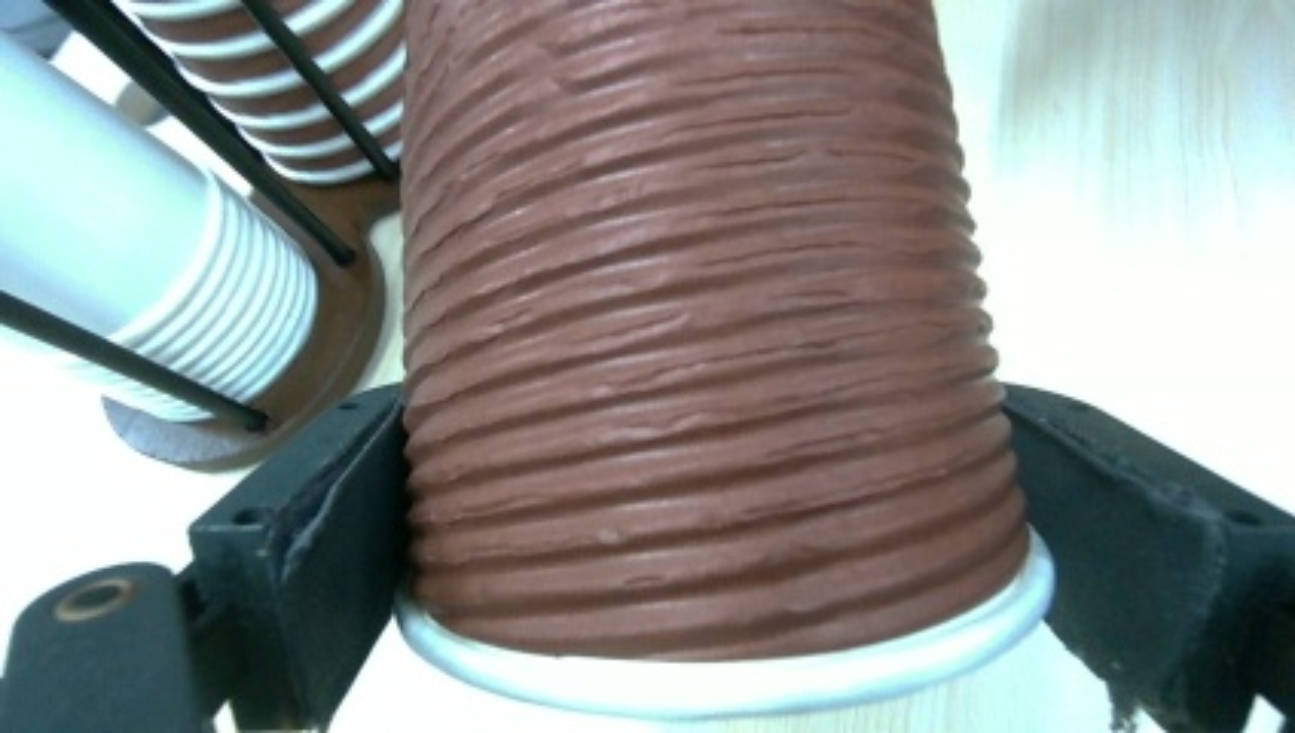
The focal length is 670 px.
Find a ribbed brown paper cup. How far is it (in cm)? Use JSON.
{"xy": [713, 481], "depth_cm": 5.5}
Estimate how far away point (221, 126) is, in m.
0.18
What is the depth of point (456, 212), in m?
0.07
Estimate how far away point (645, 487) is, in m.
0.06
